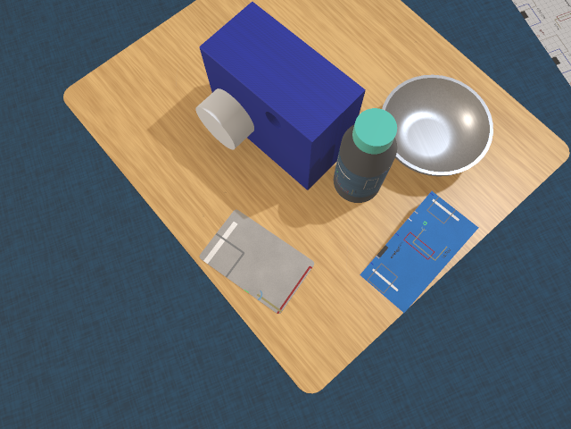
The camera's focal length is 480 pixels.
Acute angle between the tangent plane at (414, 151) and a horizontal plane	1 deg
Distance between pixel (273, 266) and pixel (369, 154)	13 cm
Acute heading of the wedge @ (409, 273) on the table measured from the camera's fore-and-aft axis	44 deg
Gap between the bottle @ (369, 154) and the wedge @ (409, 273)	3 cm
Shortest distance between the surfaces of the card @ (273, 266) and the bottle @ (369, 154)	6 cm
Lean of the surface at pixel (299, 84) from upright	90 deg
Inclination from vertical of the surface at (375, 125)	90 deg
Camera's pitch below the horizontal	72 deg
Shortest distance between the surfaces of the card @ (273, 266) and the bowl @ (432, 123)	11 cm
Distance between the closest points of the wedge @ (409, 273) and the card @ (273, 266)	4 cm
